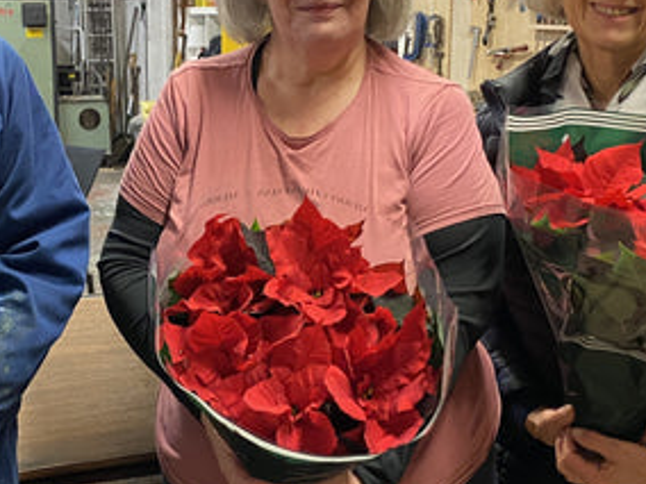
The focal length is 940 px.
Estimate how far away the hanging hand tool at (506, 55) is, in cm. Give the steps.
Opposite edges: (491, 63), (527, 44)
Actual size parallel to the image plane ≈ 20.1 cm
Size in pixels = √((527 − 491)² + (63 − 44)²) = 41 px
Distance = focal length × actual size ÷ size in pixels = 940 × 20.1 ÷ 41 = 460.8 cm
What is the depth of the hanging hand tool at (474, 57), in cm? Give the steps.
Opposite edges: (476, 26), (470, 89)
Actual size parallel to the image plane ≈ 33.0 cm
Size in pixels = √((476 − 470)² + (89 − 26)²) = 63 px
Distance = focal length × actual size ÷ size in pixels = 940 × 33.0 ÷ 63 = 492.4 cm
